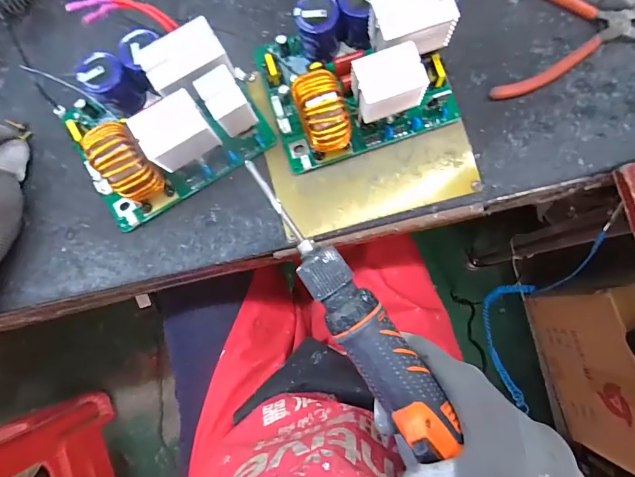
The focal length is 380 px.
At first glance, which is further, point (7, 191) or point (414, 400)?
point (7, 191)

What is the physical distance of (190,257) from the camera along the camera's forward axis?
33.1cm

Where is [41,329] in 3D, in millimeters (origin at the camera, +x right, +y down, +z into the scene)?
(-769, 257, 1135)

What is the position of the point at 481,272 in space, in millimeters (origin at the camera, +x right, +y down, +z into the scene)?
(470, 95, 1059)

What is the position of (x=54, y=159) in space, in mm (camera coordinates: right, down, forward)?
(-227, -69, 352)

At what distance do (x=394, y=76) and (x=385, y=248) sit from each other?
0.22 metres

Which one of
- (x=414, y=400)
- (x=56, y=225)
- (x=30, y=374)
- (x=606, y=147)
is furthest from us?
(x=30, y=374)

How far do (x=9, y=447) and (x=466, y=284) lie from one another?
3.811ft

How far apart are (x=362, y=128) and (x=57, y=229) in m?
0.27

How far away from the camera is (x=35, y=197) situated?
349 mm

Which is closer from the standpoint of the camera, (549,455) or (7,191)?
(549,455)

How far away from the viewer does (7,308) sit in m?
0.33

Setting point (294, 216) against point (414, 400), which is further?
point (294, 216)

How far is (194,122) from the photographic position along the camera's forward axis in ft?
0.89

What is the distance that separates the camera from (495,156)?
12.62 inches

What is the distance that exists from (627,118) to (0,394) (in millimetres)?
1455

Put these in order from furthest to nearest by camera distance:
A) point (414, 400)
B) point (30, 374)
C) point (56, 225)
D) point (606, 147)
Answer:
point (30, 374)
point (56, 225)
point (606, 147)
point (414, 400)

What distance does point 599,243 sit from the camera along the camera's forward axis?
1.409 feet

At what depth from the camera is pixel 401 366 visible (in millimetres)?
247

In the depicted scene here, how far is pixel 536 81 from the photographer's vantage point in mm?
322

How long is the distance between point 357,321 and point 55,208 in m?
0.28

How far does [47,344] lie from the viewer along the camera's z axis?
3.743ft

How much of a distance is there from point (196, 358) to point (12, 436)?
0.75m
